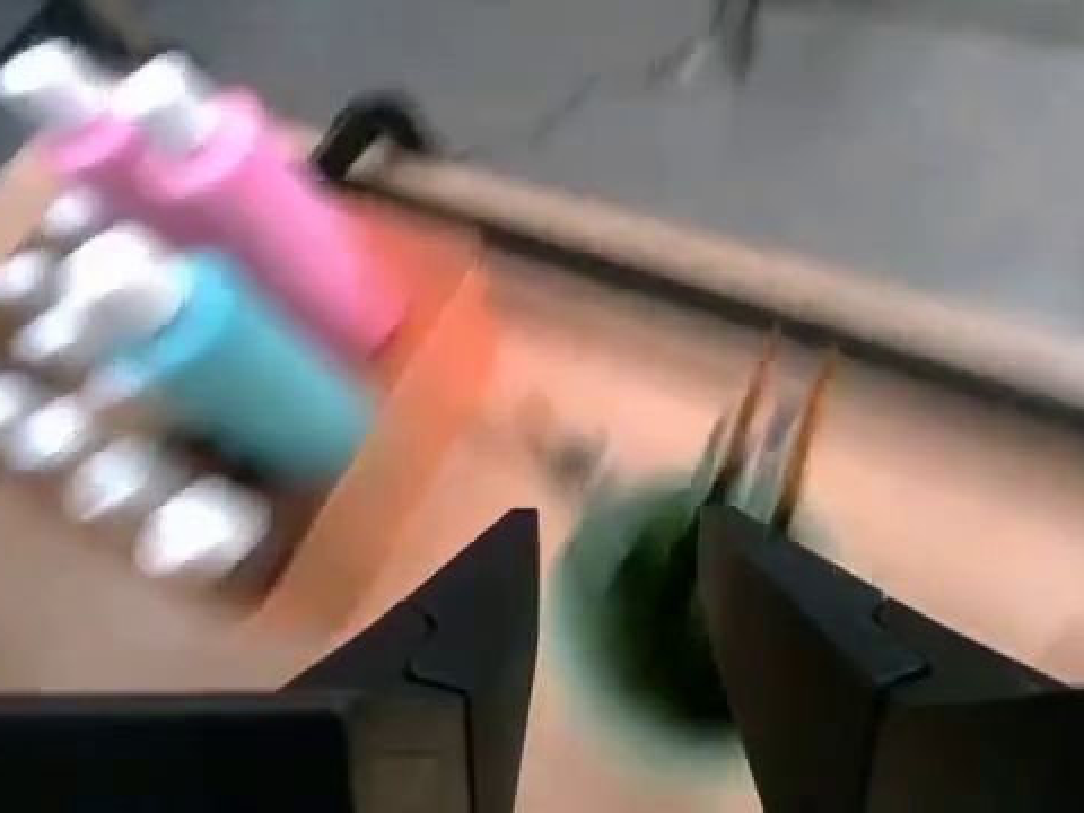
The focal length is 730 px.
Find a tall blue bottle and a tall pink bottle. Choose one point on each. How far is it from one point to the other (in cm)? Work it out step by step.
Tall blue bottle: at (247, 385), depth ≈ 25.8 cm
Tall pink bottle: at (217, 177), depth ≈ 27.0 cm
Gap across the image ≈ 7.9 cm
Depth gap = 27.0 - 25.8 = 1.2 cm
Straight-line distance = √(gap across the image² + depth gap²) = √(7.9² + 1.2²) = 8.0 cm
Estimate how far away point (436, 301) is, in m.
0.388
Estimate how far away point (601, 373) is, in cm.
35.2
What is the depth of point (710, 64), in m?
1.568
